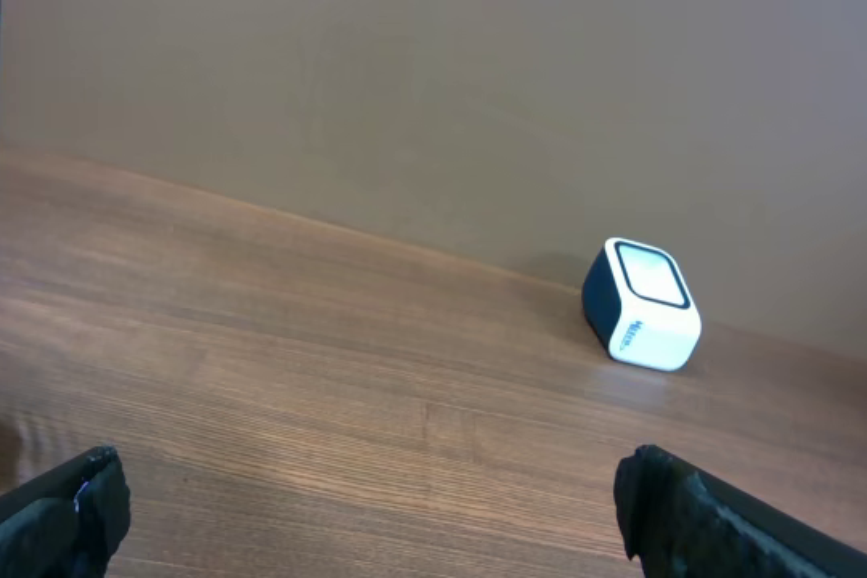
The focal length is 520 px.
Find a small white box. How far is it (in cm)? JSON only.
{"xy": [643, 302], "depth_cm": 50.5}
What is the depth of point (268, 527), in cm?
27.1
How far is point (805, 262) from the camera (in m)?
0.630
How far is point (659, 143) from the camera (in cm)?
56.6
